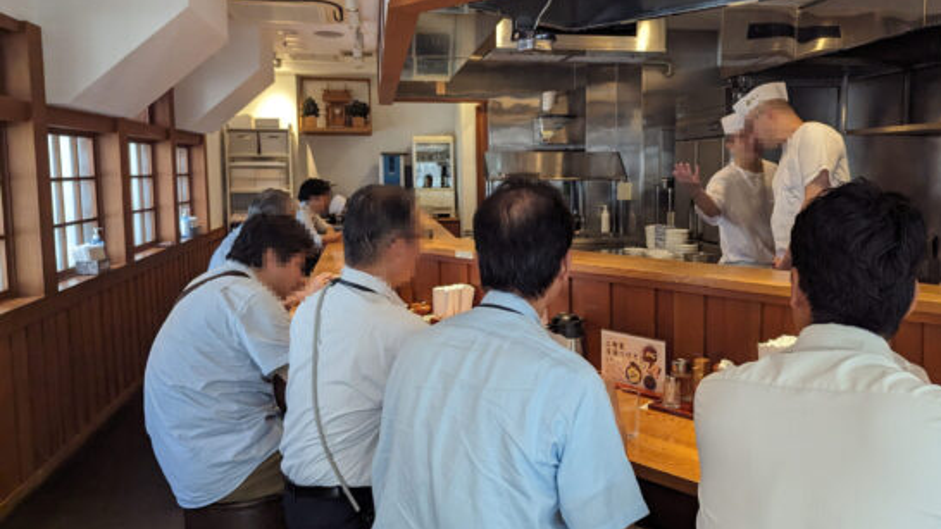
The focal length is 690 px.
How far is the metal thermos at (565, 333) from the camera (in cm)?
239.1
